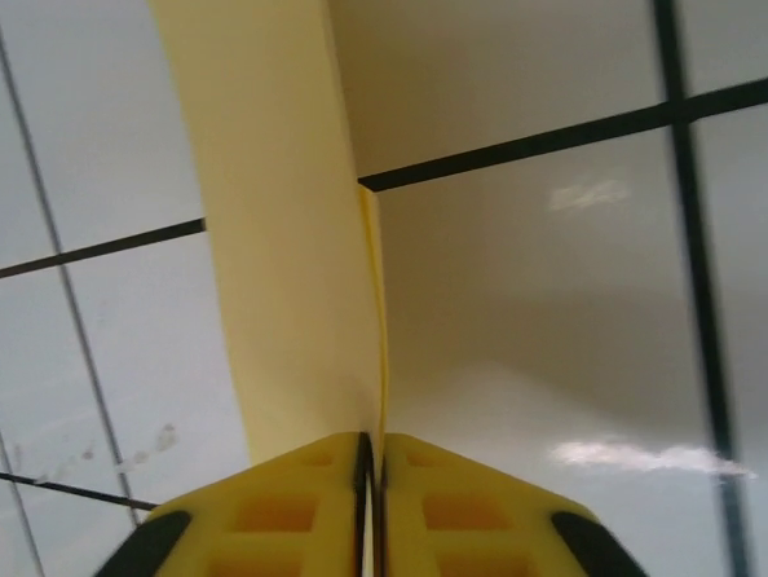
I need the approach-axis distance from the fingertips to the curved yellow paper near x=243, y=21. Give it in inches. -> about 2.7 in
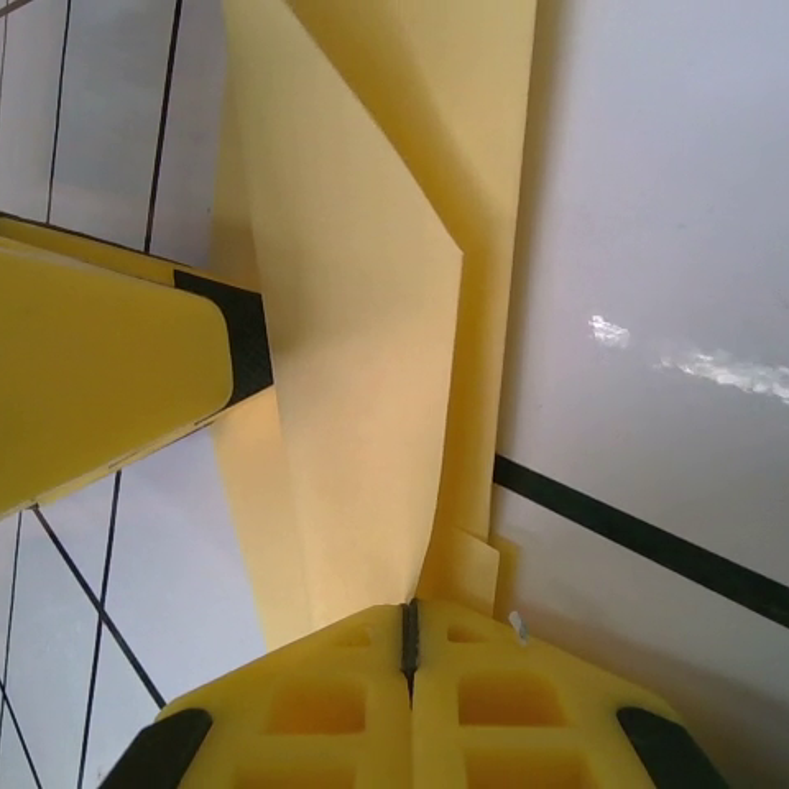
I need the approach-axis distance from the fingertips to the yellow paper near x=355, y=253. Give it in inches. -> about 1.4 in
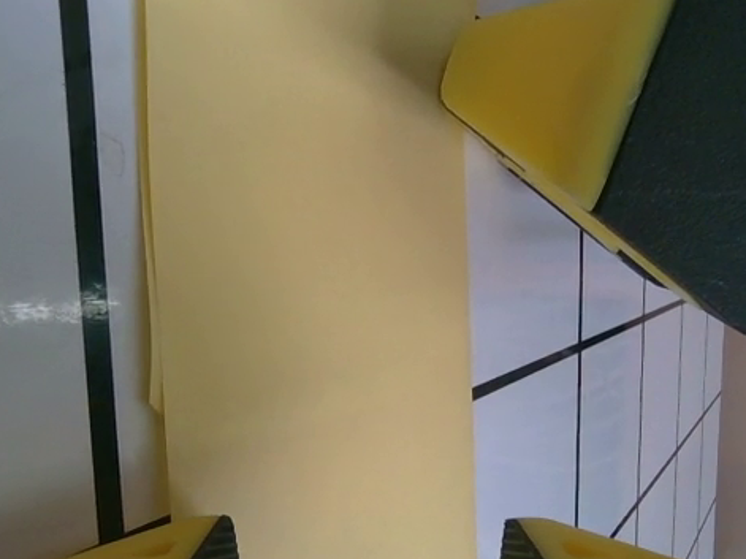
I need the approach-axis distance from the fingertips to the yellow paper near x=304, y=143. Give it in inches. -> about 1.9 in
